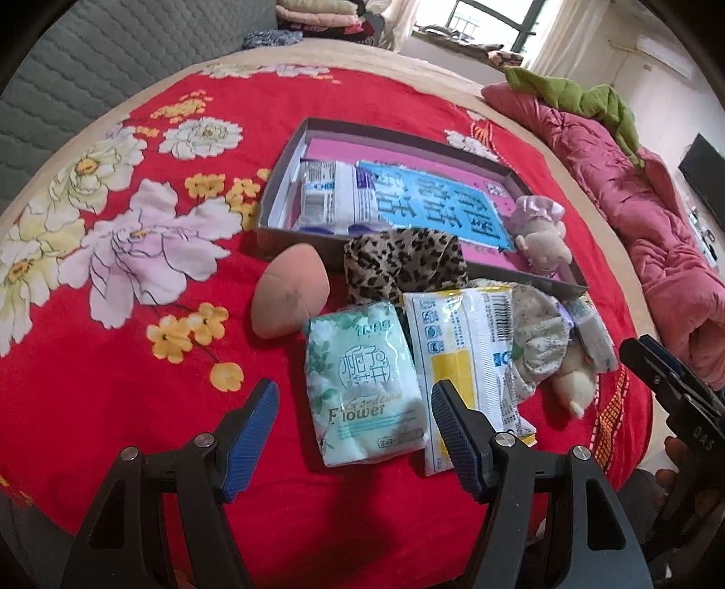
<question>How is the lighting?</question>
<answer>Bright daylight from a window</answer>
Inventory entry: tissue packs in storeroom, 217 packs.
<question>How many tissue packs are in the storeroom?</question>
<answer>There are 217 tissue packs in the storeroom.</answer>
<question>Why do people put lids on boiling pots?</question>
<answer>A lid traps heat, so the water boils faster and uses less energy.</answer>
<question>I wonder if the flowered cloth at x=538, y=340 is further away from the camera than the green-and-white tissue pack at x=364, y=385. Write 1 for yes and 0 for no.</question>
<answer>1</answer>
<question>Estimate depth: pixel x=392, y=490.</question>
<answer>129 millimetres</answer>
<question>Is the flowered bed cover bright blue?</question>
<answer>No, the flowered bed cover is red.</answer>
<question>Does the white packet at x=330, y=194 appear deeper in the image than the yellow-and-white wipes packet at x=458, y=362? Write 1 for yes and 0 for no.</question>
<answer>1</answer>
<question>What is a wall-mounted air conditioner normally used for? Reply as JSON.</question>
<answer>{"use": "cooling the air in a room"}</answer>
